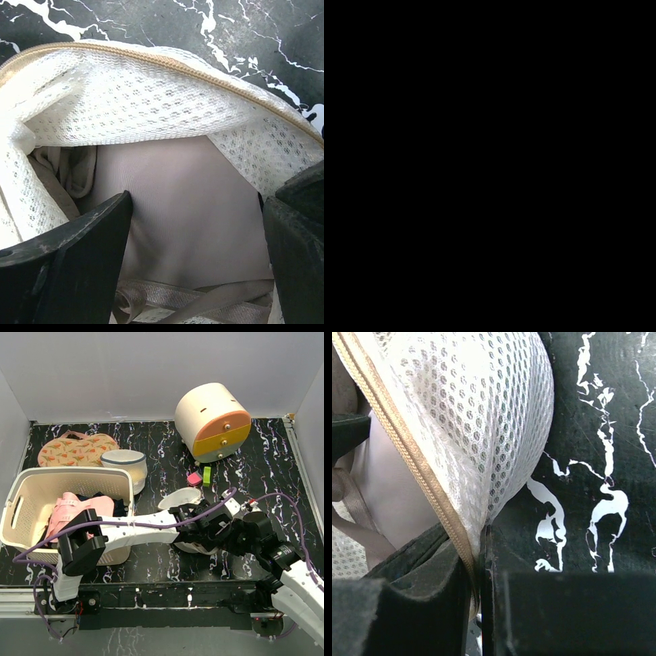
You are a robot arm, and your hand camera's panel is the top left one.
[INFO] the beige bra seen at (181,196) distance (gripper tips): 1 centimeter.
